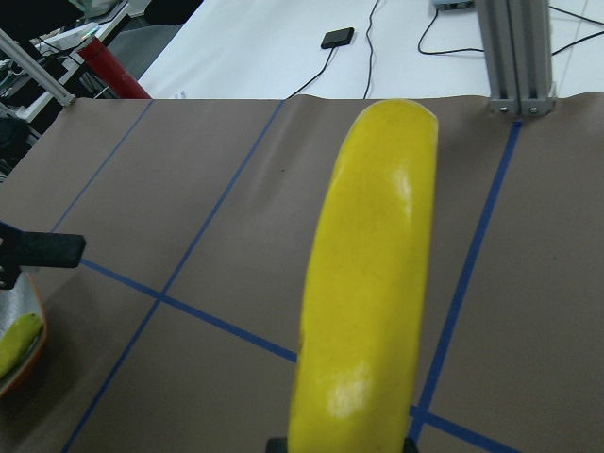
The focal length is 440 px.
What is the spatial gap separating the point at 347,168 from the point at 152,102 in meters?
0.996

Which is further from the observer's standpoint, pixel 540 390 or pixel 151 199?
pixel 151 199

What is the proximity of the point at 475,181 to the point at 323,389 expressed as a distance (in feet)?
1.465

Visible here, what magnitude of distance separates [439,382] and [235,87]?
2.774 feet

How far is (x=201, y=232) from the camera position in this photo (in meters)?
0.687

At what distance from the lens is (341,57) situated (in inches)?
36.56

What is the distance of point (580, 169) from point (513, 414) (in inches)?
10.50

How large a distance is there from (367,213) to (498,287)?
352mm

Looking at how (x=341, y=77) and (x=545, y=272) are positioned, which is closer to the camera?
(x=545, y=272)

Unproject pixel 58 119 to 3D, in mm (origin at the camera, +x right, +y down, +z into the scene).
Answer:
(-720, -312, 1282)

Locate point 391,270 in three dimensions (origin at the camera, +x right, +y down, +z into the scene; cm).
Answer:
(2.7, 1.4, 13.1)

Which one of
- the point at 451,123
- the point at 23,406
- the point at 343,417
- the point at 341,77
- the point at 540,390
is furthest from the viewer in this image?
the point at 341,77

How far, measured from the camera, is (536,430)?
1.196ft

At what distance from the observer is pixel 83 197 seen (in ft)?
3.051

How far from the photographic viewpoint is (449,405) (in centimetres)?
39.8

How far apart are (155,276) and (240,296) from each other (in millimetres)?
176

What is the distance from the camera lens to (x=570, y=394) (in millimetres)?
368

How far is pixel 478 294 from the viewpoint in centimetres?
43.9

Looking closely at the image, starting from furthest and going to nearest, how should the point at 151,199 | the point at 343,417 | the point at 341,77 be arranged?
1. the point at 341,77
2. the point at 151,199
3. the point at 343,417

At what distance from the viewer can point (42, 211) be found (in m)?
0.985

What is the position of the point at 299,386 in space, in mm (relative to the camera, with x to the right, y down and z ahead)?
(-1, 49, 132)

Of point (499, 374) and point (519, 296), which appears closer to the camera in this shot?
point (499, 374)

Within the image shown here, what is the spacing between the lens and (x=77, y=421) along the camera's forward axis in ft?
1.952
